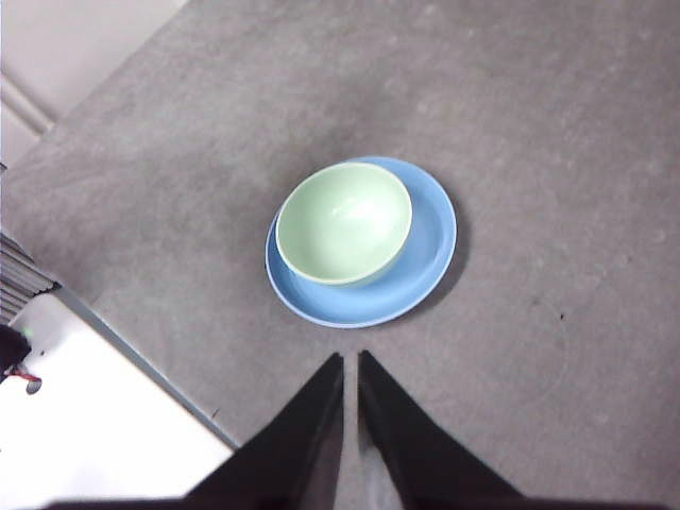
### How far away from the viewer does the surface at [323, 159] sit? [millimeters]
586 mm

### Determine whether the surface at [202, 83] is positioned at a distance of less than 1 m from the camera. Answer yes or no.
yes

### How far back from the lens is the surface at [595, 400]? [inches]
15.2 in

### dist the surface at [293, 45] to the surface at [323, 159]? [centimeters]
23.4 cm

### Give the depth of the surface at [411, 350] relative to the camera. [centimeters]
44.2 cm

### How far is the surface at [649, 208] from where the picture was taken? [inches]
17.8 in

